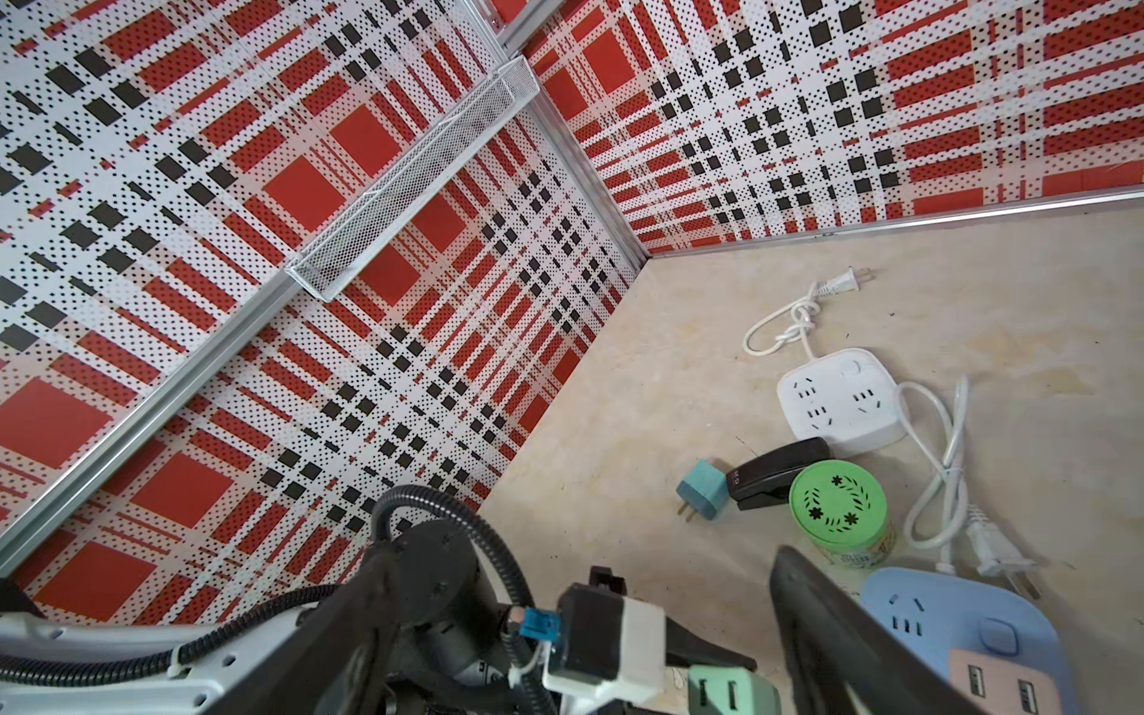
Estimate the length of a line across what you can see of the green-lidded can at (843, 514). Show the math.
Physical size ≈ 6.5 cm
Opposite edges: (811, 539), (880, 486)
Size in the image = √((880 - 811)² + (539 - 486)²) = 87 px
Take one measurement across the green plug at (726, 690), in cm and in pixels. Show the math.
Physical size ≈ 5.0 cm
Opposite edges: (688, 690), (776, 690)
Size in the image = 776 - 688 = 88 px
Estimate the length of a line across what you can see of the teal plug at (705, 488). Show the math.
Physical size ≈ 4.9 cm
Opposite edges: (690, 508), (720, 470)
Size in the image = √((720 - 690)² + (508 - 470)²) = 48 px
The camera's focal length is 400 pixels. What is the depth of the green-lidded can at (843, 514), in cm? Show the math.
Depth = focal length · physical size / size in the image = 400 · 6.5 / 87 = 29.9 cm
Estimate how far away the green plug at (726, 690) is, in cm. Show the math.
Depth = focal length · physical size / size in the image = 400 · 5.0 / 88 = 22.7 cm
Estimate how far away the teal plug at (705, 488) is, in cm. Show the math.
Depth = focal length · physical size / size in the image = 400 · 4.9 / 48 = 40.8 cm
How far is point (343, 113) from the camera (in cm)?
57.1
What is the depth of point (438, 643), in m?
0.207
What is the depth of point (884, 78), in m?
0.458
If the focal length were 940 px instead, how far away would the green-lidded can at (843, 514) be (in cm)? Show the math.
Depth = focal length · physical size / size in the image = 940 · 6.5 / 87 = 70.2 cm
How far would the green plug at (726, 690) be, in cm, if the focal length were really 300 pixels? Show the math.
Depth = focal length · physical size / size in the image = 300 · 5.0 / 88 = 17.0 cm
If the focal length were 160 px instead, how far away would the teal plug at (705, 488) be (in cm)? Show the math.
Depth = focal length · physical size / size in the image = 160 · 4.9 / 48 = 16.3 cm
